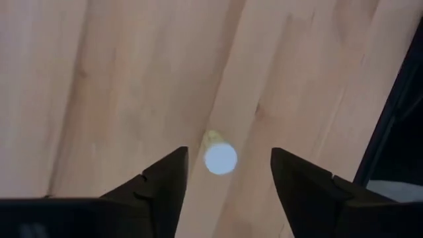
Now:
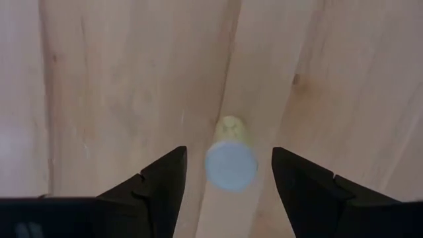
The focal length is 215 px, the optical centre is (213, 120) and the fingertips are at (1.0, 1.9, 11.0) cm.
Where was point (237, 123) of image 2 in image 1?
[217, 136]
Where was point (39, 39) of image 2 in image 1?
[74, 60]
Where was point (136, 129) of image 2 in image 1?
[140, 135]
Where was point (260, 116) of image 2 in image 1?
[233, 132]
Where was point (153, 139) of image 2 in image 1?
[151, 144]
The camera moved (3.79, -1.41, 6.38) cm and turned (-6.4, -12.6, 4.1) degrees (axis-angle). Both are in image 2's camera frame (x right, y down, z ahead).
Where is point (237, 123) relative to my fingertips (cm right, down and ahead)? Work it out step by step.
Match in image 1: (217, 136)
Lens distortion: small
With the camera's turn undone = (217, 136) rotated by (6.4, 12.6, -4.1) degrees = (266, 110)
Disparity in x = 266 − 237 = 29 px
Pixels from centre = 266 − 213 = 53 px
Depth = (focal length × move right − pixels from centre × move ahead) / disparity = (215 × 3.79 − 53 × 6.38) / 29 = (814.85 − 338.14) / 29 = 476.71 / 29 = 16.4 cm
Right of the camera = (x − centre x) × depth / focal length = (237 − 213) × 16.4 / 215 = 1.8 cm
Down from the camera = (y − centre y) × depth / focal length = (123 − 120) × 16.4 / 215 = 0.2 cm
Offset = (right, down, depth) − fingertips = (1.8, 0.2, 16.4) − (1.0, 1.9, 11.0) = (0.8, -1.7, 5.4) cm
Between the fingers? no
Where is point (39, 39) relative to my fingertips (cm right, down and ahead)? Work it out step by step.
Match in image 1: (74, 60)
Lens distortion: small
With the camera's turn undone = (74, 60) rotated by (6.4, 12.6, -4.1) degrees = (126, 49)
Disparity in x = 126 − 39 = 87 px
Pixels from centre = 126 − 213 = -87 px
Depth = (focal length × move right − pixels from centre × move ahead) / disparity = (215 × 3.79 − (-87) × 6.38) / 87 = (814.85 − (-555.06)) / 87 = 1369.91 / 87 = 15.7 cm
Right of the camera ≈ -12.9 cm
Down from the camera ≈ -6.0 cm
Offset = (right, down, depth) − fingertips = (-12.9, -6.0, 15.7) − (1.0, 1.9, 11.0) = (-13.9, -7.9, 4.7) cm
Between the fingers? no
